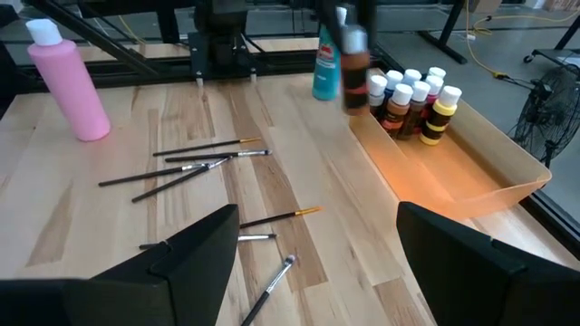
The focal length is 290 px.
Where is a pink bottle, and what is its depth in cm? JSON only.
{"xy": [53, 51], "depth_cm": 34.8}
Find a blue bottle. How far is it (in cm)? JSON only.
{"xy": [327, 68], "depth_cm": 53.3}
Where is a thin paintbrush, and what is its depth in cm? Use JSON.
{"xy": [178, 150], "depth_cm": 43.8}
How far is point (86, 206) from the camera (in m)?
0.357
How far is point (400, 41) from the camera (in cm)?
304.9
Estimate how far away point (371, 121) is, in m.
0.445
